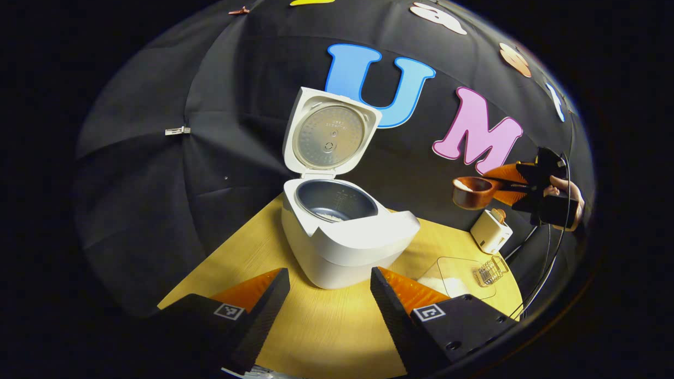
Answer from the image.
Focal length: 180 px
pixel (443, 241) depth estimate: 59.9 cm
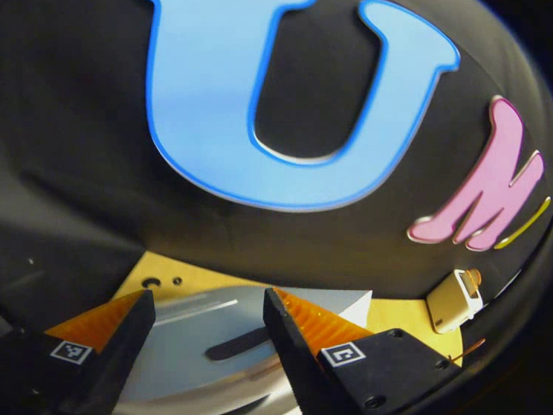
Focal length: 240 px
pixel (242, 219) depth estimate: 33.3 cm
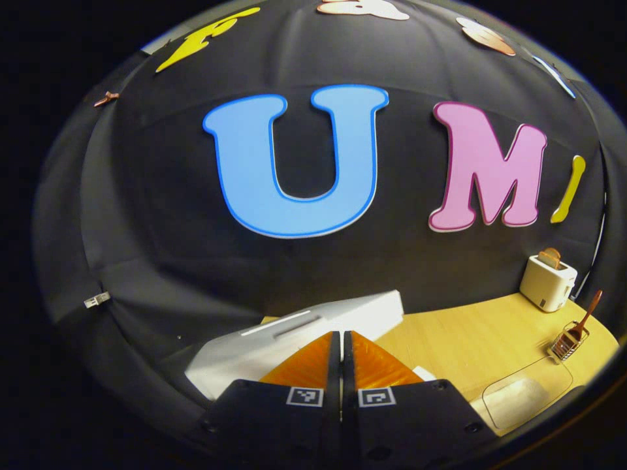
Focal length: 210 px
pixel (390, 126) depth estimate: 29.5 cm
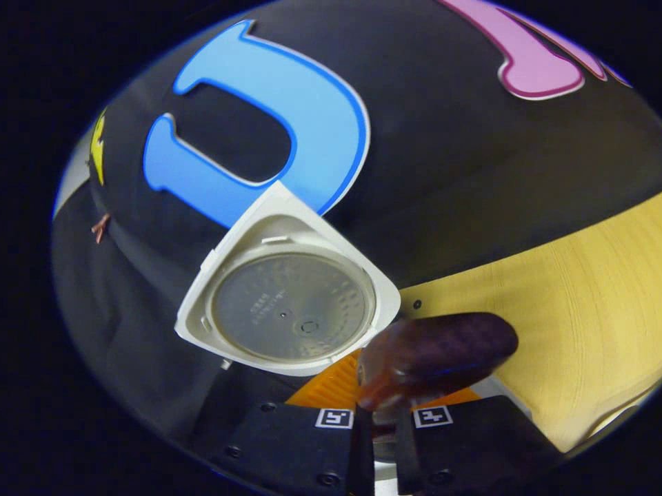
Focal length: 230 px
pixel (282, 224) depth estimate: 18.6 cm
